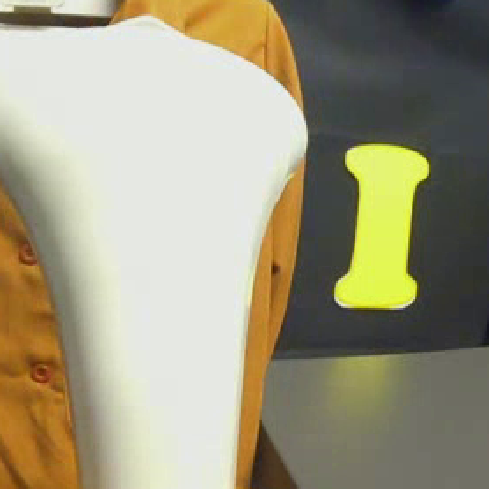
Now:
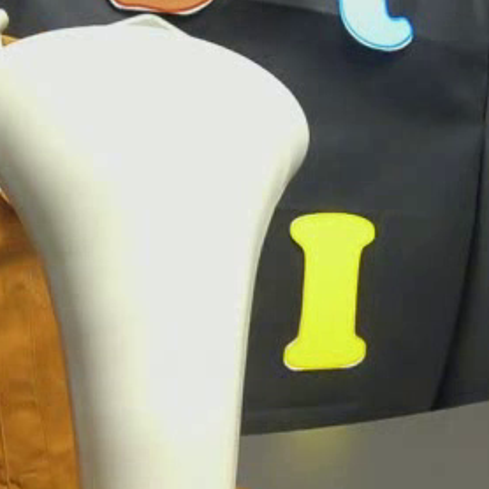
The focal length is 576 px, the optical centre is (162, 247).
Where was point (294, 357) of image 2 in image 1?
[345, 294]
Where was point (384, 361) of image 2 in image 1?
[435, 302]
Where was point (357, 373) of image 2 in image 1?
[408, 314]
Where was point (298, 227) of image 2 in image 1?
[353, 158]
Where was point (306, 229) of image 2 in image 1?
[362, 160]
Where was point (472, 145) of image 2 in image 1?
out of view
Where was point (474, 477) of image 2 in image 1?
out of view
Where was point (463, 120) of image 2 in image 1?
out of view
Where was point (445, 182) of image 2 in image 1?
out of view
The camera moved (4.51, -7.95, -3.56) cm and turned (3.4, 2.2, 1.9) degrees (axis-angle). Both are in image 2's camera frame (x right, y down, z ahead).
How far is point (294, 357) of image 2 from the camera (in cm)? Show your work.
Same point in image 1: (345, 294)
Lens distortion: too large to triangulate
Depth ≈ 97.9 cm
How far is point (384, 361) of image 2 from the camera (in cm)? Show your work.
Same point in image 1: (435, 302)
Lens distortion: too large to triangulate
Depth ≈ 102.7 cm
